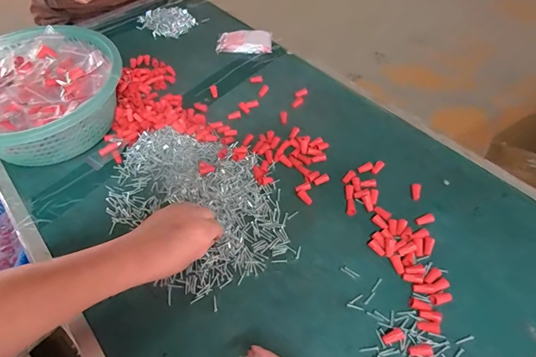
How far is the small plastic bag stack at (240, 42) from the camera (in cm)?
73.9
